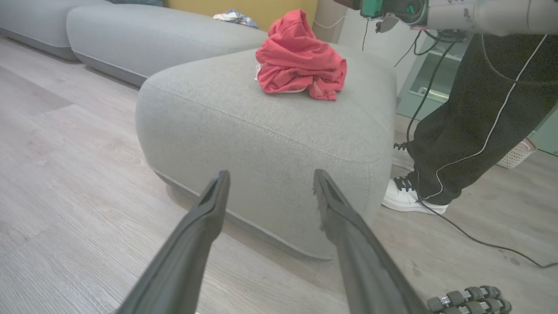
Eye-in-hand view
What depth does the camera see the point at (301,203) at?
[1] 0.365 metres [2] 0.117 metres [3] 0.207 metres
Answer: 1
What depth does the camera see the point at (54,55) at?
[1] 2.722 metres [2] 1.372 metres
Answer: 2
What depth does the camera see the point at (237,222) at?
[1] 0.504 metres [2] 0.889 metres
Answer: 1
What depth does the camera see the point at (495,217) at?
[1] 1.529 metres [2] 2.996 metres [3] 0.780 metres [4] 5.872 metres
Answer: 3
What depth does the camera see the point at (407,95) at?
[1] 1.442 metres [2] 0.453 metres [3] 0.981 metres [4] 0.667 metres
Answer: 1
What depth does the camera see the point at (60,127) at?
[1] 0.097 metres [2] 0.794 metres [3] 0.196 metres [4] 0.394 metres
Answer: 2
